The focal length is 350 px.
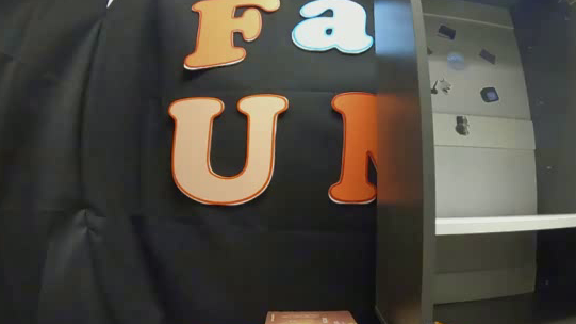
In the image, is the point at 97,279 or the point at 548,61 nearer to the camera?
the point at 548,61

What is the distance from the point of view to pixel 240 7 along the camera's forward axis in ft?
3.059

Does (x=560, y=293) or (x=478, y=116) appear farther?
(x=478, y=116)

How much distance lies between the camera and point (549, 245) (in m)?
0.507

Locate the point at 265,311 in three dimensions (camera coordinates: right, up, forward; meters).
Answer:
(-0.069, -0.427, 0.787)

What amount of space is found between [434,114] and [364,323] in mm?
594

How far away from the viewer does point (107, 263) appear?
0.780m

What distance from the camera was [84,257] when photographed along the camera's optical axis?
739 mm

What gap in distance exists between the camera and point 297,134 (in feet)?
2.696

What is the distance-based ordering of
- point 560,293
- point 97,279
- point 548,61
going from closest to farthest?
point 560,293 < point 548,61 < point 97,279

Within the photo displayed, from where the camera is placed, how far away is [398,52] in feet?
1.608

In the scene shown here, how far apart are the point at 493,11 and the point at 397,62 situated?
1.498 feet

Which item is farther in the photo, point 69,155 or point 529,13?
point 69,155

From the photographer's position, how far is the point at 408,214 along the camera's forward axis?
0.424 m

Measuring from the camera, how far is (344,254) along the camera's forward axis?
0.773 metres

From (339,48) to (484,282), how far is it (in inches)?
28.92

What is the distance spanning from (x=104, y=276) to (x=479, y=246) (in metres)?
0.903

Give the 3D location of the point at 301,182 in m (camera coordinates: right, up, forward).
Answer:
(0.032, -0.056, 0.805)

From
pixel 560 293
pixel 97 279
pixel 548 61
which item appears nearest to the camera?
pixel 560 293

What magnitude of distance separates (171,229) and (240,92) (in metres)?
0.437

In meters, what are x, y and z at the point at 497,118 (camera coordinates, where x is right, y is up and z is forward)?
(0.438, 0.110, 0.615)

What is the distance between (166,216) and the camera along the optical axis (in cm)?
84.0

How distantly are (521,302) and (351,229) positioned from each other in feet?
1.404
